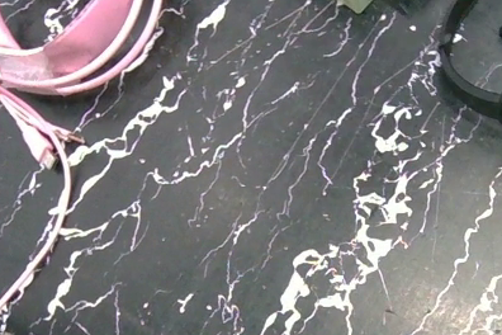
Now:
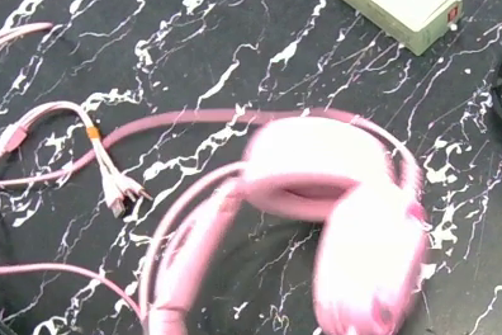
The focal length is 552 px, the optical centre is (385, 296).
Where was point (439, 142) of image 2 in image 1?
[386, 108]
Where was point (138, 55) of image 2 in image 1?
[49, 26]
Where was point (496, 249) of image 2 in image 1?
[453, 219]
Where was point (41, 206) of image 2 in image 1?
out of view
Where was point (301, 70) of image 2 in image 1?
[232, 35]
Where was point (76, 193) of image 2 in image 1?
out of view
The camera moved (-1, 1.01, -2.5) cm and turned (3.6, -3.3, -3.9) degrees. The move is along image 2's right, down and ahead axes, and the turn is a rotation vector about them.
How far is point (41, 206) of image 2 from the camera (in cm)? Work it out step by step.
In image 1: out of view, so can't triangulate
Depth: about 50.1 cm
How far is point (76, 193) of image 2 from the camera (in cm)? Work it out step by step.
In image 1: out of view, so can't triangulate
Depth: about 50.0 cm
